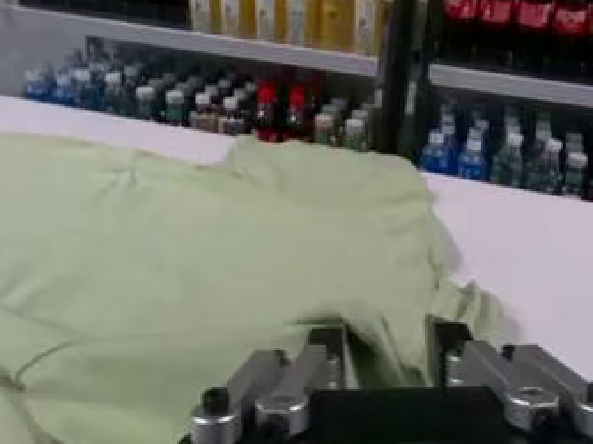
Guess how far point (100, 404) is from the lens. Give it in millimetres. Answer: 273
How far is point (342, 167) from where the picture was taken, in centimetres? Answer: 51.1
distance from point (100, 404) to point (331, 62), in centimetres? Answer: 103.9
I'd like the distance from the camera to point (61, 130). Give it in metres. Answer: 0.569
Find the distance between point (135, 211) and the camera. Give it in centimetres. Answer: 44.2
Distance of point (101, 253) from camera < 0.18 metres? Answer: nope
